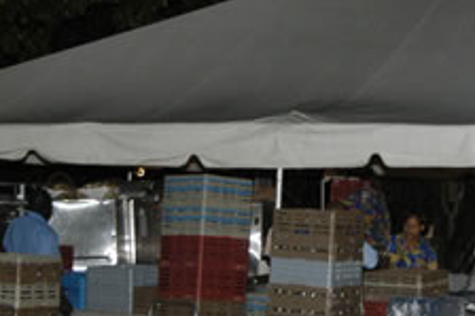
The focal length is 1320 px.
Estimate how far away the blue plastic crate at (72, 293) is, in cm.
1100.8
